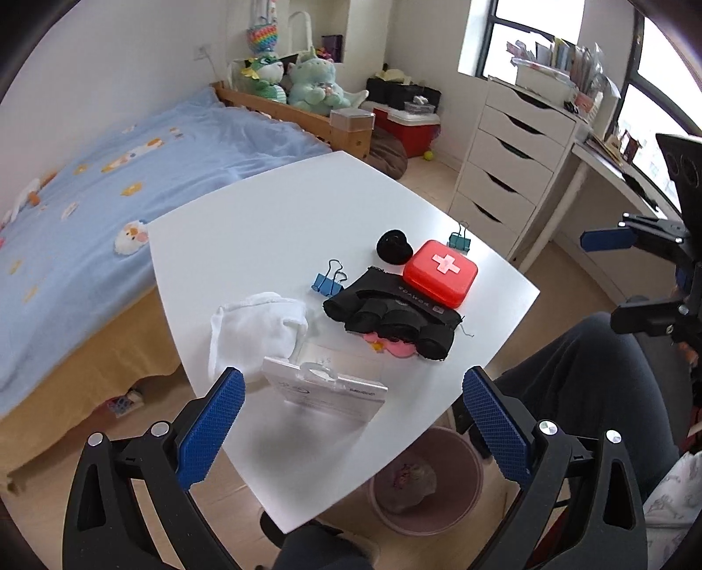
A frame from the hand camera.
Prompt: how far behind the blue binder clip at (x=327, y=280), depth-wise, is the pink trash bin at (x=428, y=482)? A rough figure will do.
Response: It's 27 cm farther away.

Prompt: What's the camera depth reading for the white table at (x=281, y=219)? A rough figure will do.
Response: About 30 cm.

Prompt: How far into the scene is the black glove at (x=395, y=313), counting from the camera? A rough figure will do.
Response: Its depth is about 19 cm.

Prompt: How far does the camera sit from the black sock ball at (x=395, y=245)? A rough figure will do.
Response: Somewhere near 26 cm.

Prompt: I'd like the distance from the camera to the pink scrap at (x=388, y=344). A rough figure will do.
Response: I'd say 20 cm.

Prompt: Which sits in front relative to the camera, the red first-aid box at (x=441, y=272) or the white sock package card at (x=327, y=392)?
Response: The nearer one is the white sock package card.

Prompt: Find the distance between the pink trash bin at (x=428, y=482) and the black glove at (x=395, y=313). A rough figure will do.
Response: That's roughly 53 cm.

Prompt: What's farther from the viewpoint: the point at (x=482, y=305) or the point at (x=388, y=518)?
Response: That's the point at (x=388, y=518).

